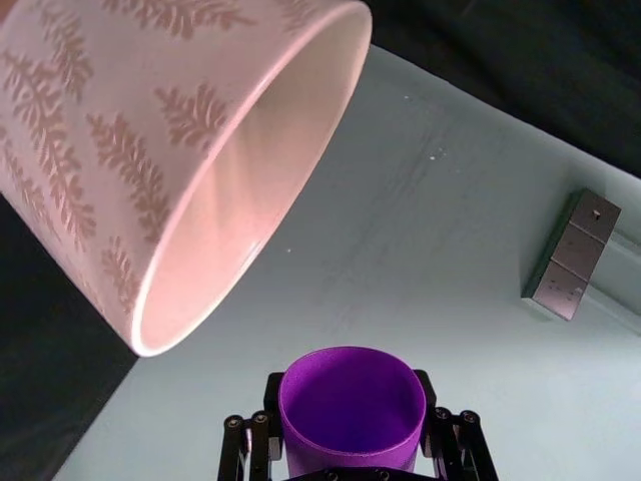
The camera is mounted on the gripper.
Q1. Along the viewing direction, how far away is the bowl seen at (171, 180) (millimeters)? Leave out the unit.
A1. 80

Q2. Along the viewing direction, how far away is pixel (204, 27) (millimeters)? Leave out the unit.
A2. 86

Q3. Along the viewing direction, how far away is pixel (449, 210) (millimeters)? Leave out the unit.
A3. 788

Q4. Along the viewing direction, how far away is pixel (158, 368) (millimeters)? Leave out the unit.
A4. 692

